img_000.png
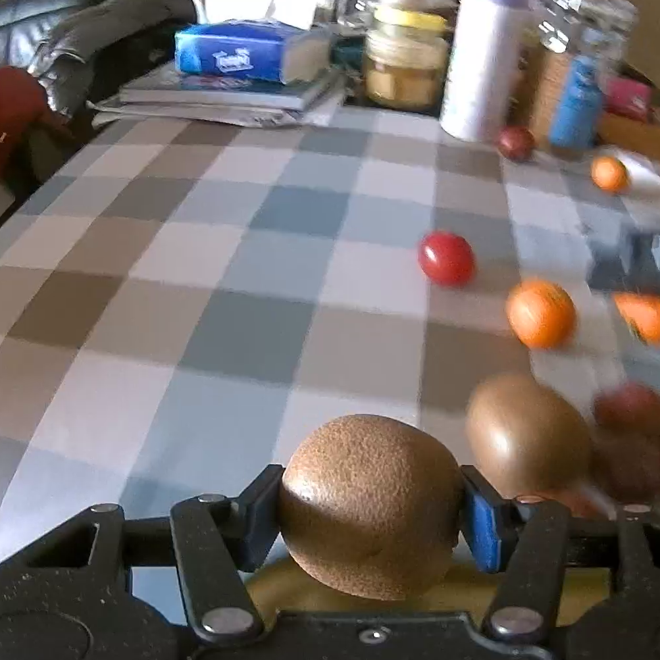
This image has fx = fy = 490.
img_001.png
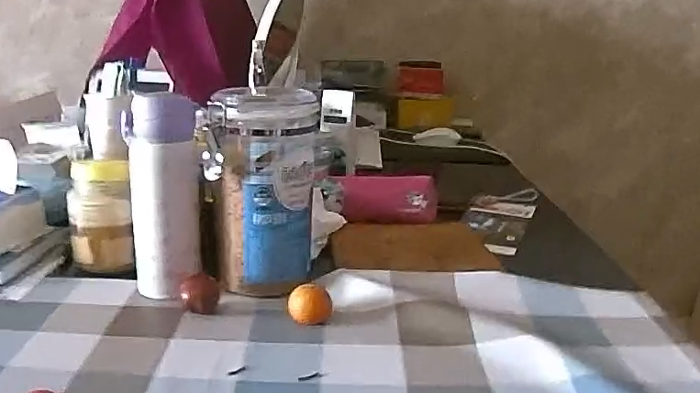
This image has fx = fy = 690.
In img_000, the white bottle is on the right.
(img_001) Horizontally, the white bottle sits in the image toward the left.
